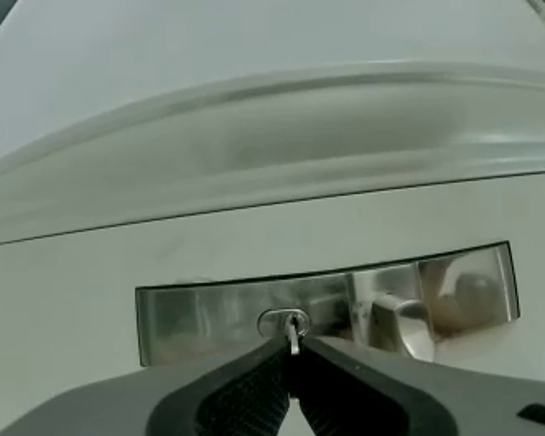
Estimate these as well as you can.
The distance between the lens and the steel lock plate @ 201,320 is 186 mm.
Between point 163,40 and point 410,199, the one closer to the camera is point 410,199.
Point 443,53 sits 195 mm from the camera.
